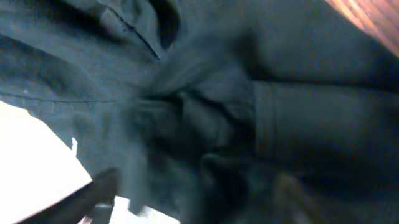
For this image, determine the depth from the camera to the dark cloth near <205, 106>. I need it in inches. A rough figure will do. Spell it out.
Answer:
six inches
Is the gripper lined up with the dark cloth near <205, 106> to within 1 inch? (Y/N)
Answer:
Y
